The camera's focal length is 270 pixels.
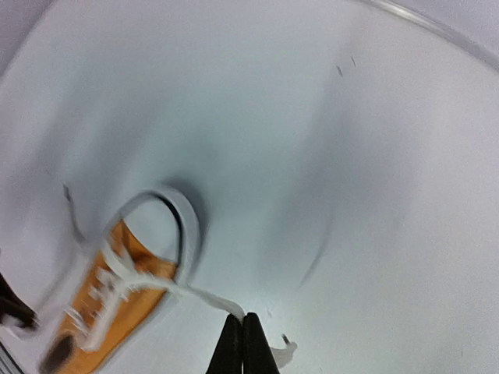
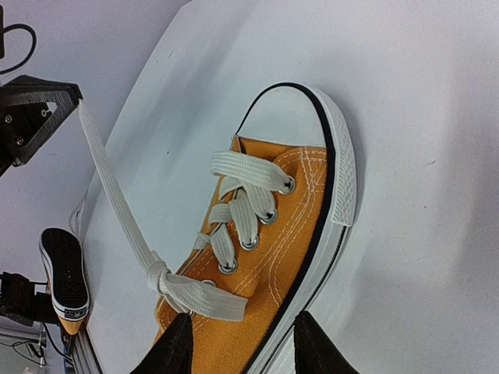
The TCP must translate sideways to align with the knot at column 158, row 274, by 4.2 cm to the left.
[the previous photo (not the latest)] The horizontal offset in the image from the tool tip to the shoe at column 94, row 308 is 14.1 cm to the left.
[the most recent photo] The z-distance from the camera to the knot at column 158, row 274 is 11.8 cm.
